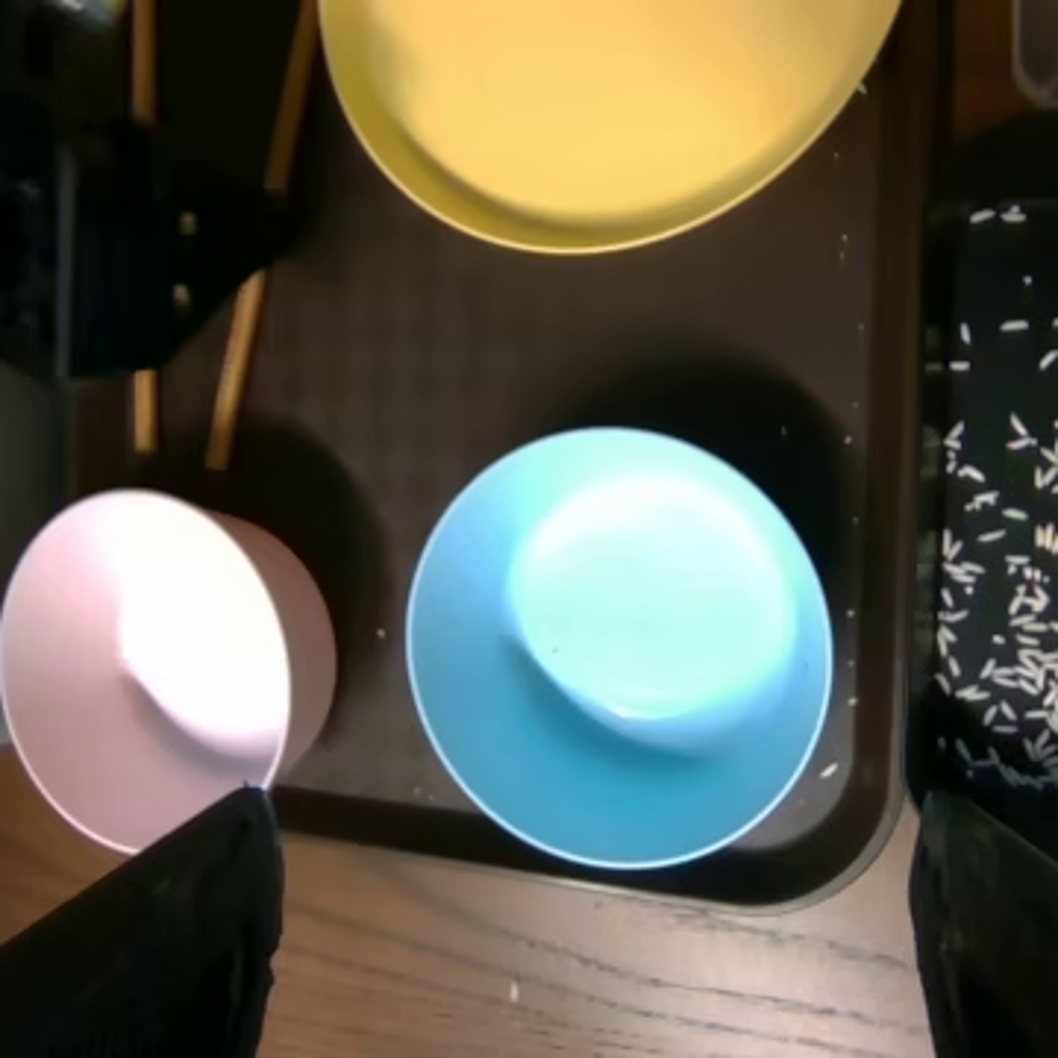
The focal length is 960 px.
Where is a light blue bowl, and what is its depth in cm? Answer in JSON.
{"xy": [615, 642], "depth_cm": 30.1}
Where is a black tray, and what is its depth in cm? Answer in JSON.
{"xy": [454, 348], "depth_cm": 32.0}
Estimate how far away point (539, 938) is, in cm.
32.4
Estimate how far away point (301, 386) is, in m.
0.338
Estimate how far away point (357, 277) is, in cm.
32.9
